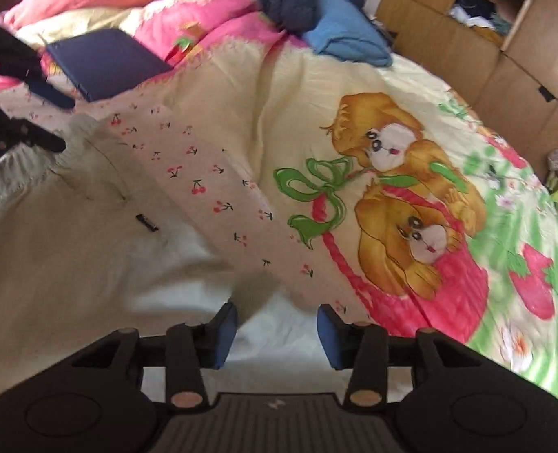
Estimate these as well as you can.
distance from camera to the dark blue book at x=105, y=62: 38 cm
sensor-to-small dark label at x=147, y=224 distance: 20 cm
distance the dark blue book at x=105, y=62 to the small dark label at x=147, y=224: 38 cm
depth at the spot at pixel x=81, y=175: 24 cm
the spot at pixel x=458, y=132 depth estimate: 53 cm
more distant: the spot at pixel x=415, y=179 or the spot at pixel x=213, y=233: the spot at pixel x=415, y=179
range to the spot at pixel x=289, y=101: 42 cm
